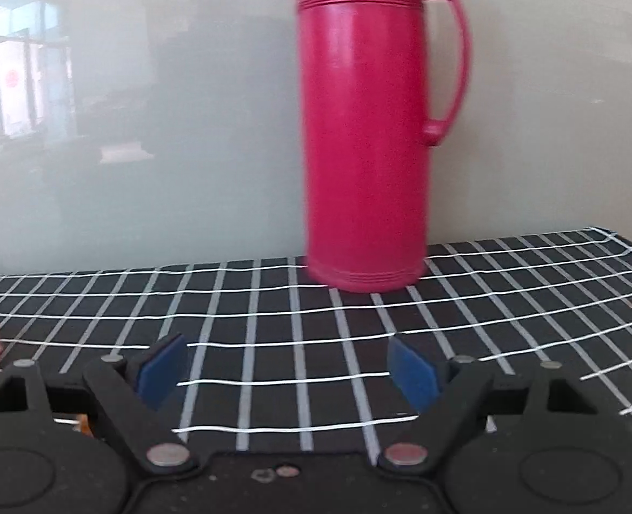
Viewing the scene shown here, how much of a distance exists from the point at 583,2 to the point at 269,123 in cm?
50.2

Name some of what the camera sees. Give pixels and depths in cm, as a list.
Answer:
- red flask (368, 103): 33.1 cm

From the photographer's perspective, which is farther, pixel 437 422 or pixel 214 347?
pixel 214 347

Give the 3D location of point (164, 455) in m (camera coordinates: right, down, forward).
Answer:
(-0.023, 0.032, 0.055)

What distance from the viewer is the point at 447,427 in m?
0.066

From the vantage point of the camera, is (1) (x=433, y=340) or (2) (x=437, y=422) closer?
(2) (x=437, y=422)

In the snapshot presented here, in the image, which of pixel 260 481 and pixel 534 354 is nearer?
pixel 260 481

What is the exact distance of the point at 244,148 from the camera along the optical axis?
0.445 meters

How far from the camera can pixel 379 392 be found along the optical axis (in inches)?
10.36

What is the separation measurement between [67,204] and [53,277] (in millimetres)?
97

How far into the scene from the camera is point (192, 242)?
479mm

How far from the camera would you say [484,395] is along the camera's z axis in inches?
3.10

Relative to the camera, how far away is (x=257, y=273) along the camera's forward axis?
433 millimetres

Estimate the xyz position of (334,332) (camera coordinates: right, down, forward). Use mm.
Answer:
(16, 63, 332)

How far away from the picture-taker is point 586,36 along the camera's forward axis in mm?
423

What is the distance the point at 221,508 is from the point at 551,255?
50.6cm

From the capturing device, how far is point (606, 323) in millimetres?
306

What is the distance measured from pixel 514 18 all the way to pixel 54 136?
0.609 metres
